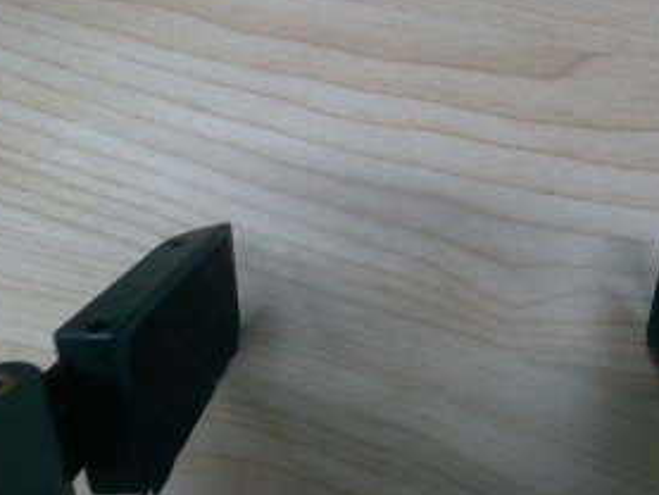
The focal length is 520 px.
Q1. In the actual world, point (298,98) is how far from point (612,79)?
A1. 7.9 centimeters

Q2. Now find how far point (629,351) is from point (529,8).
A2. 9.6 centimeters

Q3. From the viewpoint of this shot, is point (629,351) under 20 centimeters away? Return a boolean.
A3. true

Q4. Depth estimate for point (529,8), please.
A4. 13.6 centimeters

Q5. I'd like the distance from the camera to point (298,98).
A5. 12.9 centimeters

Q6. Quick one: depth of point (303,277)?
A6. 10.8 centimeters

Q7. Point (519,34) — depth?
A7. 13.2 centimeters

